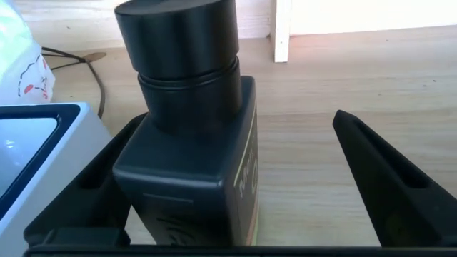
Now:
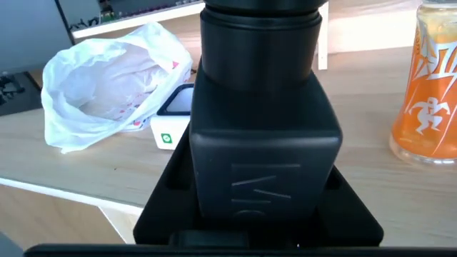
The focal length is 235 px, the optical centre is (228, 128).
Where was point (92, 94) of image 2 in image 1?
out of view
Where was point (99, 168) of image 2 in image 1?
out of view
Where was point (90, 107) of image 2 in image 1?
out of view
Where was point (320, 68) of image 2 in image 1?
[277, 59]
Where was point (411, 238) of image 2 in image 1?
out of view
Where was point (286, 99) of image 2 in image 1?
on the gripper
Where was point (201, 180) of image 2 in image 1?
on the gripper
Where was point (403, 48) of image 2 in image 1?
[390, 33]
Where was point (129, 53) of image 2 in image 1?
out of view
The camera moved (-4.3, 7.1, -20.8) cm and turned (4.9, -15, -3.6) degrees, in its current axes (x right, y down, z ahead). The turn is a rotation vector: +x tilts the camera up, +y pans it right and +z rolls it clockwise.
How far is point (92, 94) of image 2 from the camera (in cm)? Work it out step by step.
Same point in image 1: out of view, so can't triangulate
Depth by eye ≈ 61.3 cm
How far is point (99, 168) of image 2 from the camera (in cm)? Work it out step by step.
Same point in image 1: out of view, so can't triangulate
Depth by eye ≈ 38.6 cm
